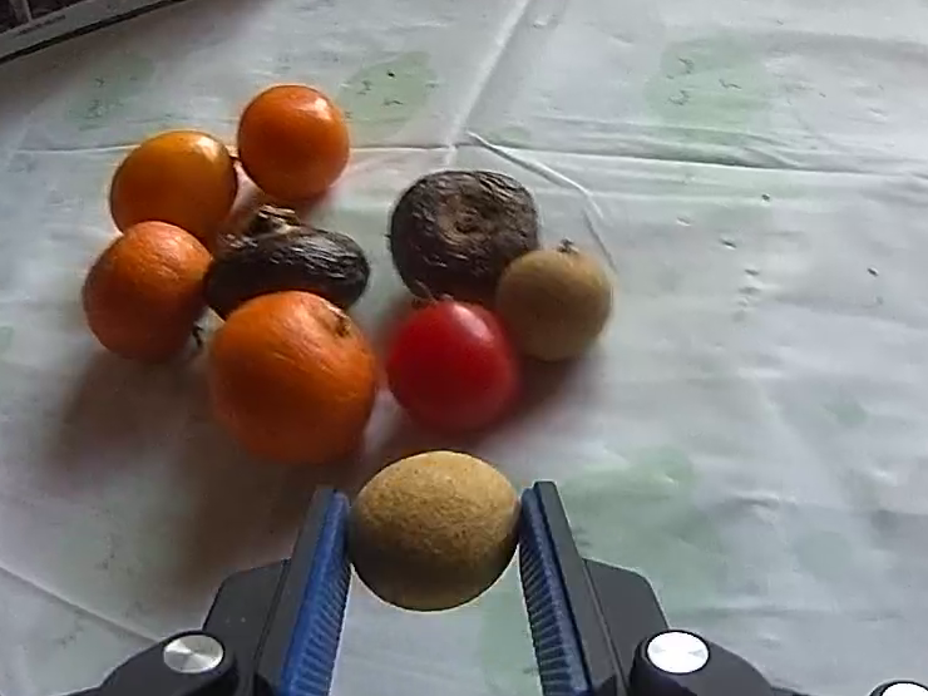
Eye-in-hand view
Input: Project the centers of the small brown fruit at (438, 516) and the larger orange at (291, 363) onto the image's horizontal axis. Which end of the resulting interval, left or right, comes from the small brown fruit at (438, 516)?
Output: Right
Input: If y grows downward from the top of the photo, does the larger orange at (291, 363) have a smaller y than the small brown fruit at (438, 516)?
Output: Yes
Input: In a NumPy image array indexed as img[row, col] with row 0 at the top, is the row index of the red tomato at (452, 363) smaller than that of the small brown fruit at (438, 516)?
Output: Yes
